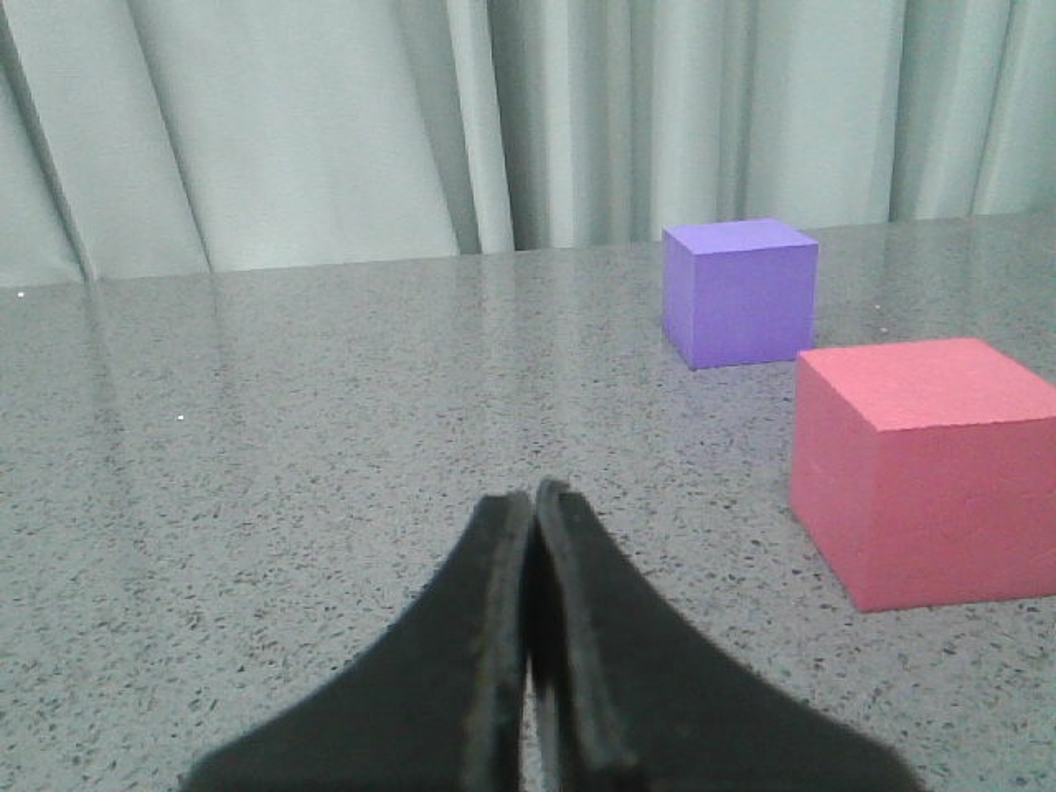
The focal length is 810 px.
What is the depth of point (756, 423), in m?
0.346
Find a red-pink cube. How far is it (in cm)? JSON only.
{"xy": [924, 467], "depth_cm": 21.7}
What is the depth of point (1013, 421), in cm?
21.3
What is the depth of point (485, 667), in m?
0.072
